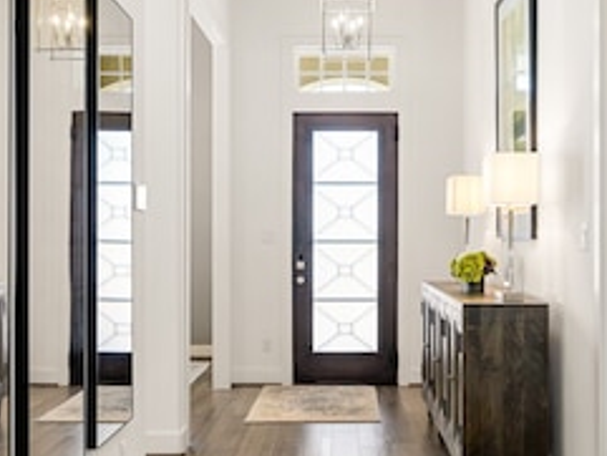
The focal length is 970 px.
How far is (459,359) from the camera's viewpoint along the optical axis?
439cm

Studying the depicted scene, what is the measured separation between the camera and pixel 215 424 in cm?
621

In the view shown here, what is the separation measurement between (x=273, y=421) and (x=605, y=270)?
3.19 meters

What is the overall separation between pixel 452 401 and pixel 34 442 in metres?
2.51

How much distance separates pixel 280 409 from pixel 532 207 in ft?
8.50

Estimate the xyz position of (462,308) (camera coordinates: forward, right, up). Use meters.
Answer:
(4.28, 0.71, -0.36)

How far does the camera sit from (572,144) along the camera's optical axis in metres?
4.08

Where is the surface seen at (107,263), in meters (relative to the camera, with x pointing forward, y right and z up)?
(3.61, -0.72, -0.13)

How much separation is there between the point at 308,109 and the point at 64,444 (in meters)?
5.10

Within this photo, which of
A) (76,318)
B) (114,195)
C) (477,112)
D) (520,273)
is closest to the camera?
(76,318)

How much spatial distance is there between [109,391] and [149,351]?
158 centimetres

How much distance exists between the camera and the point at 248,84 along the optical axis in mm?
7741

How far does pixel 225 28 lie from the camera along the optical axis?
7410 millimetres

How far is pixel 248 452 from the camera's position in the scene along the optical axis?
17.8 feet

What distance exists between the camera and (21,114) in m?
2.60

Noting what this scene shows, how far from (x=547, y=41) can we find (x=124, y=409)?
8.47 feet

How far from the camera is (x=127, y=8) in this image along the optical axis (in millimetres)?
4011

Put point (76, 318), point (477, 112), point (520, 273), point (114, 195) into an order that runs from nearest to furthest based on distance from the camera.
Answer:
point (76, 318)
point (114, 195)
point (520, 273)
point (477, 112)

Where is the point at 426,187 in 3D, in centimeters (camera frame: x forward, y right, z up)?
(768, 99, 32)

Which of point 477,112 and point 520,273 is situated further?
point 477,112

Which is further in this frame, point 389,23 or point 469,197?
point 389,23

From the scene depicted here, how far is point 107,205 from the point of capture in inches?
142
